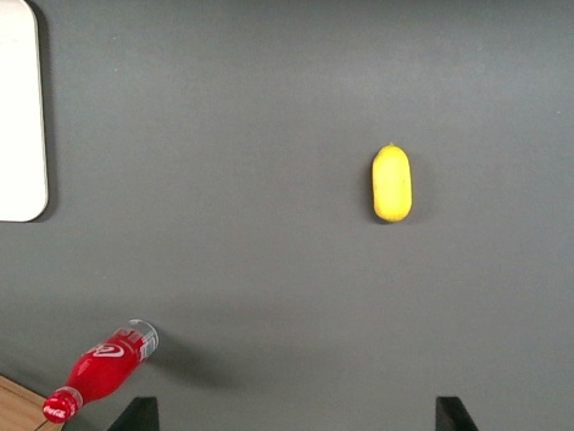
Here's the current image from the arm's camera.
Compute the depth of pixel <456, 126> in camera coordinates. Use centimeters. Answer: 55.5 centimetres
Pixel <315, 326> from pixel <456, 126>, distance in centimeters? Answer: 30.6 centimetres
Could you estimate how far pixel <446, 219> is from the camera in centimeters? Answer: 57.0 centimetres
